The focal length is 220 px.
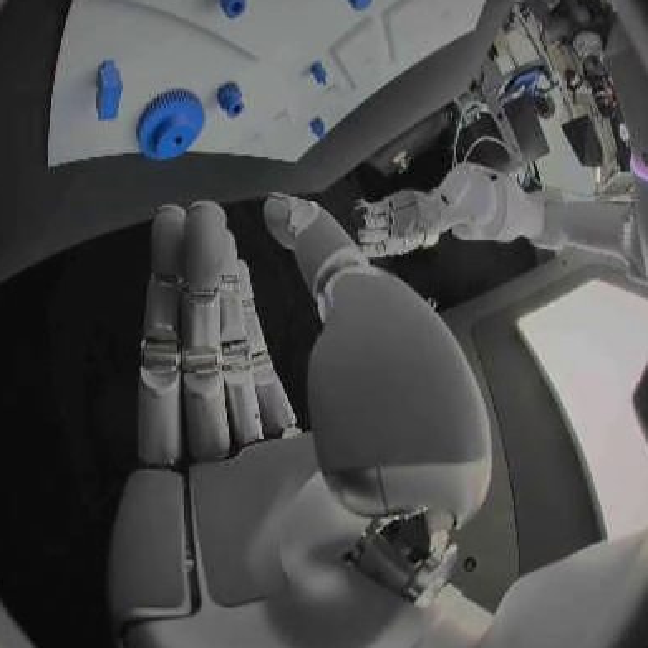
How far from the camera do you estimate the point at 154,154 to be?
13.2 cm

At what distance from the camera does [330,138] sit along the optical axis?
15.41 inches

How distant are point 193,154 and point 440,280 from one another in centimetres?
271.3

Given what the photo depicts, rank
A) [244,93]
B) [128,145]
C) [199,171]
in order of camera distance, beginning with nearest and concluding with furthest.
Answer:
[128,145] → [244,93] → [199,171]

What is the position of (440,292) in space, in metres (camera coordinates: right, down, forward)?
(1.404, -0.287, 2.498)

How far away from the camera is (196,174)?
0.24 m

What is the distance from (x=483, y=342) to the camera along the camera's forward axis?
192.5 cm

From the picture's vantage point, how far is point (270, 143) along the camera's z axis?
27.7 cm

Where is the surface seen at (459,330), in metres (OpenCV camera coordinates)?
(1.499, 0.075, 2.227)

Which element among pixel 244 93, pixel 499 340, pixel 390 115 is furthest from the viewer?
pixel 499 340

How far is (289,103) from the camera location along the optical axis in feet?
0.70

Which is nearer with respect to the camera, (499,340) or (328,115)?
(328,115)

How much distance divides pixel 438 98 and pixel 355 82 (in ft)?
1.33

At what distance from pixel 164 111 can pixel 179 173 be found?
0.12 meters

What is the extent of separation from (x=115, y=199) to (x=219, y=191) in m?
0.18

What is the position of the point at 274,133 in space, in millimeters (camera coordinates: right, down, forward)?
(-65, -210, 256)

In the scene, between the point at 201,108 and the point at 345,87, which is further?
the point at 345,87

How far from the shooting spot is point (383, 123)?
456 mm

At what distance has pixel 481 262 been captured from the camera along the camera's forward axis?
2.14 m

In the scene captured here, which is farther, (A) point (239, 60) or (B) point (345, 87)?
(B) point (345, 87)

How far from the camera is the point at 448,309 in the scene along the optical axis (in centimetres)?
254.8

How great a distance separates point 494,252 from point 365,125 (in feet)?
7.95

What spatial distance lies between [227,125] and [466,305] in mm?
2824
